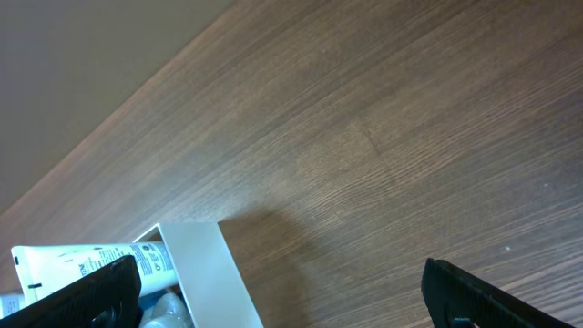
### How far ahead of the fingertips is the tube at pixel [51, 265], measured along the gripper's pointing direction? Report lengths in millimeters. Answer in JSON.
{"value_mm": 111}

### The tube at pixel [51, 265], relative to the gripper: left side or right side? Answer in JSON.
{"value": "left"}

